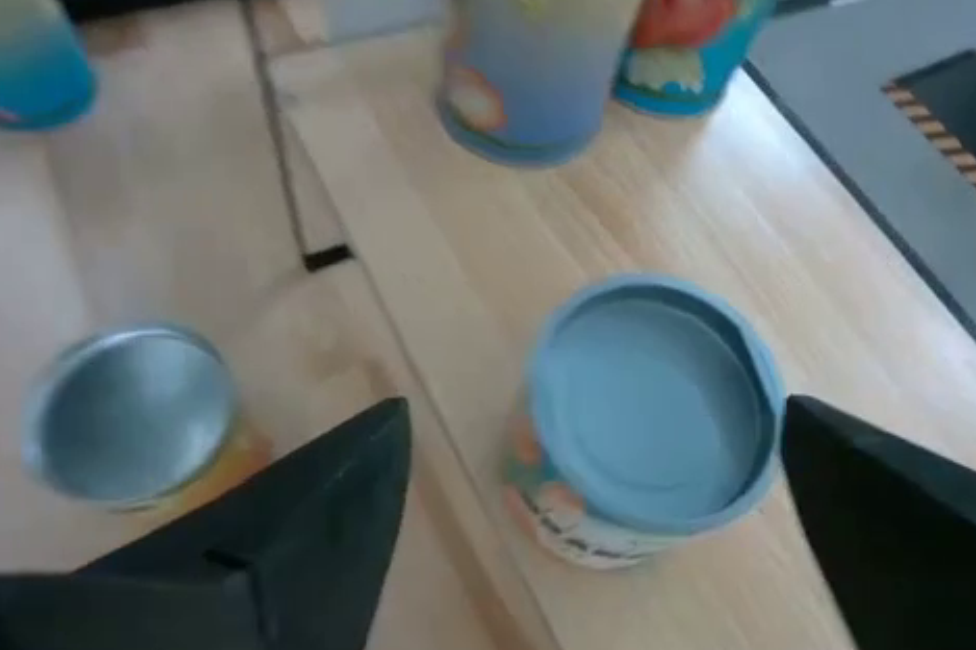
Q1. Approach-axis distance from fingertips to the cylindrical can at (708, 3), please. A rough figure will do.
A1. 17 cm

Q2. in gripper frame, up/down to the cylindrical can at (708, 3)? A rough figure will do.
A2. Up: 8 cm

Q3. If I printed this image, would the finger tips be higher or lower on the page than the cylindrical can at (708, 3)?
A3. Lower

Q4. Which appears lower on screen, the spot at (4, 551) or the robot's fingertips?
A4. The spot at (4, 551)

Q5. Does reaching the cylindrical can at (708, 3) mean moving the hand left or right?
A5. Right

